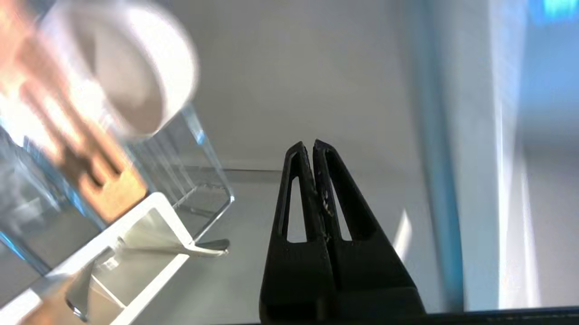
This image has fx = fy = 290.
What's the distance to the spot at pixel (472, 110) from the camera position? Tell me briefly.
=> Roughly 26.8 centimetres.
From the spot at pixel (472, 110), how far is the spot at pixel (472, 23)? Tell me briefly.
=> It comes to 7.5 centimetres.
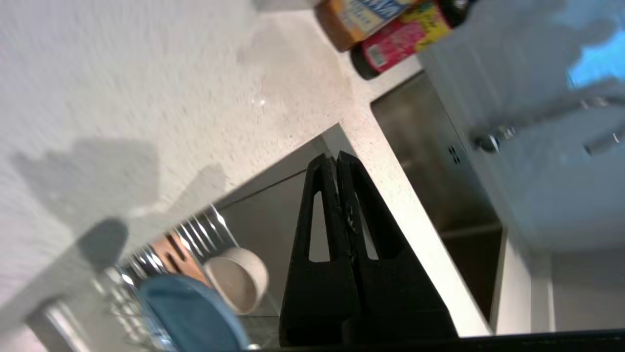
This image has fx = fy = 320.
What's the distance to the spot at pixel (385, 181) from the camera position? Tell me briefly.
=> Roughly 47.5 centimetres.
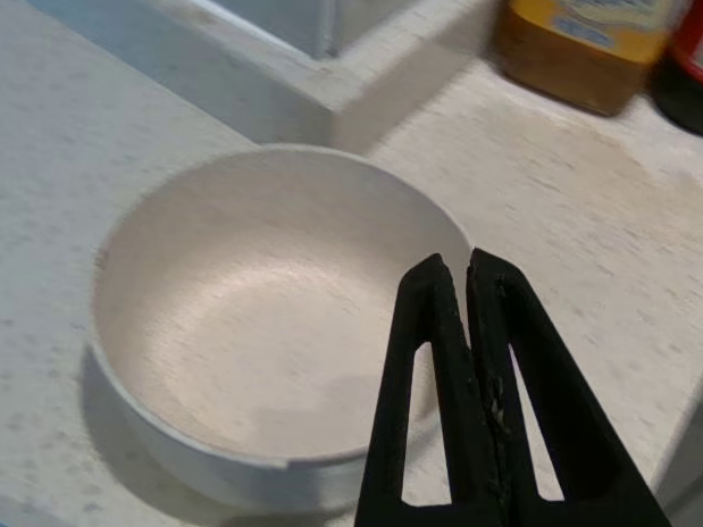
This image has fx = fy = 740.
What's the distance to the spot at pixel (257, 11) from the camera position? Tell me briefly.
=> Roughly 31.2 centimetres.
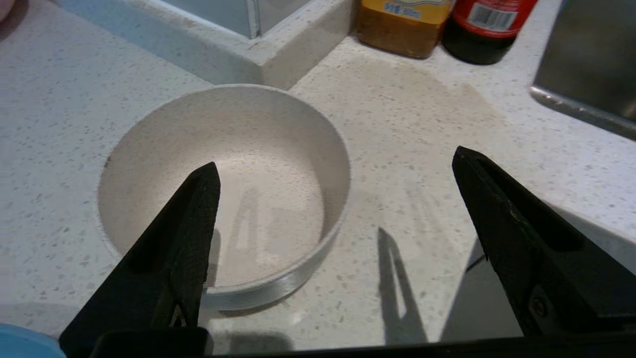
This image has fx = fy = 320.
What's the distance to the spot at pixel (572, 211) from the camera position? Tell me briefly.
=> Roughly 21.2 centimetres.
